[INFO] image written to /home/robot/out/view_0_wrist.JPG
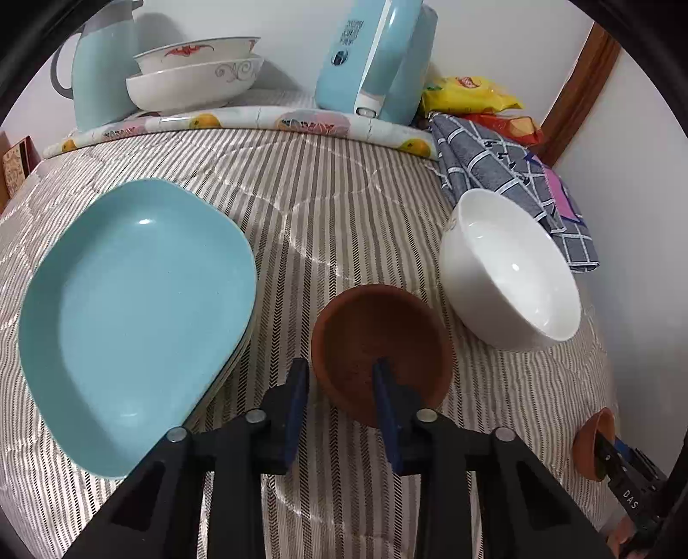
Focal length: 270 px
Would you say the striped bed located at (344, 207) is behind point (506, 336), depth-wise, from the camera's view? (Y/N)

Y

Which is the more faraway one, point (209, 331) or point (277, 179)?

point (277, 179)

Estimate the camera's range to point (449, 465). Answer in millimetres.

approx. 55 millimetres

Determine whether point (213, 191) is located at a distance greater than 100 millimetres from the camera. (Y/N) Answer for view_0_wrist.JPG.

Y

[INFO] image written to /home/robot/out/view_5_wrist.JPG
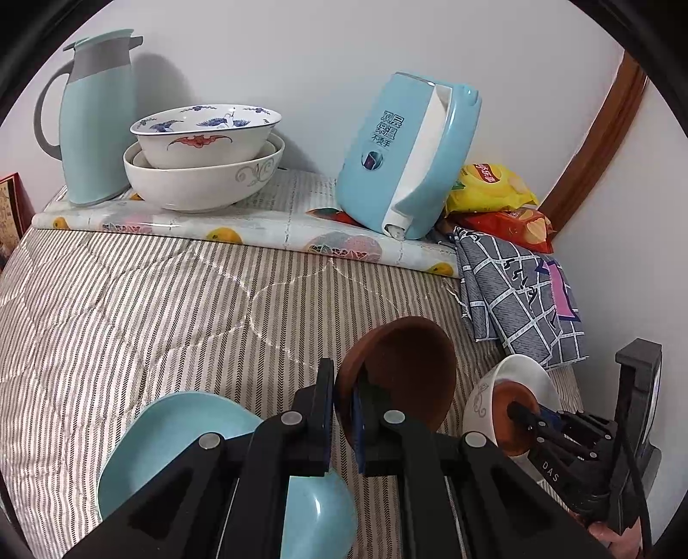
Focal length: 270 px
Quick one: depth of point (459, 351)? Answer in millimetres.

approx. 261 millimetres

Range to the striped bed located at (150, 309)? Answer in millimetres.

approx. 190 millimetres

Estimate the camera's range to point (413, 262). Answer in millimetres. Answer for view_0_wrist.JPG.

approx. 191 millimetres

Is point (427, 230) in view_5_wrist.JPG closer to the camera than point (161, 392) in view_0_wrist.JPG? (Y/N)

N

